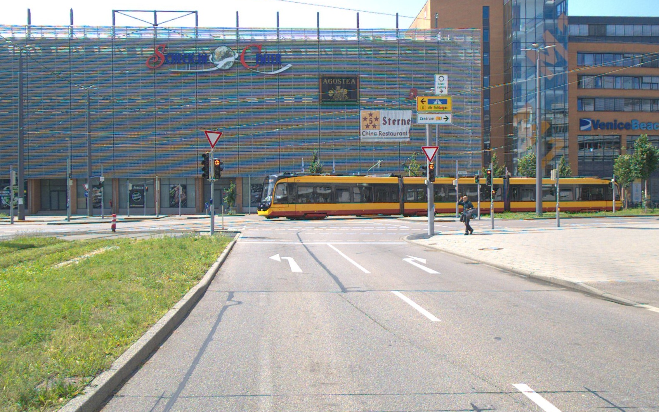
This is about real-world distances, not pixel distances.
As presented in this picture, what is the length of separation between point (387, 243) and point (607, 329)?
16.2 metres

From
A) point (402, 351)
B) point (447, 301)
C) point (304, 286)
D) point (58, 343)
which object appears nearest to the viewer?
point (58, 343)

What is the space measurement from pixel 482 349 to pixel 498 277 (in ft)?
23.6

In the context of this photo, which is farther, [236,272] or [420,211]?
[420,211]

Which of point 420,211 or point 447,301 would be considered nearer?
point 447,301

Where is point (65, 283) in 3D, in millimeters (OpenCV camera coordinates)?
(-4620, 1292, 10985)

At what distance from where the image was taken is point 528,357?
6380 mm

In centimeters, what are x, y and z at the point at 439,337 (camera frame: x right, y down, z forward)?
(128, 146, 732)

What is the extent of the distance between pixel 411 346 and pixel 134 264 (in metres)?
9.19

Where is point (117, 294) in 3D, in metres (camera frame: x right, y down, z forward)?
(-3.22, 1.29, 9.57)

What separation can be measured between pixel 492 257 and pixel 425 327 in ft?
33.3

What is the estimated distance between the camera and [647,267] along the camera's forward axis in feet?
45.2

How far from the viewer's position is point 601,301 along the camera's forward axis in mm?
10264

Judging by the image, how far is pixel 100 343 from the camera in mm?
6018

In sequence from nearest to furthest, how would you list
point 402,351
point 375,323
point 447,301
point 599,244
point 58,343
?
1. point 58,343
2. point 402,351
3. point 375,323
4. point 447,301
5. point 599,244

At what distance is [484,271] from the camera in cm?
1472

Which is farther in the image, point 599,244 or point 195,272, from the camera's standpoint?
point 599,244

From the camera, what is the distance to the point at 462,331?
25.3ft

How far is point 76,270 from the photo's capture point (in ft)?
42.5

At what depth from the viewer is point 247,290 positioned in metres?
11.2

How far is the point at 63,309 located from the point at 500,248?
1422 centimetres

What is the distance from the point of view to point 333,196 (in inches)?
1981

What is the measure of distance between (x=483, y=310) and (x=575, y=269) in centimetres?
567
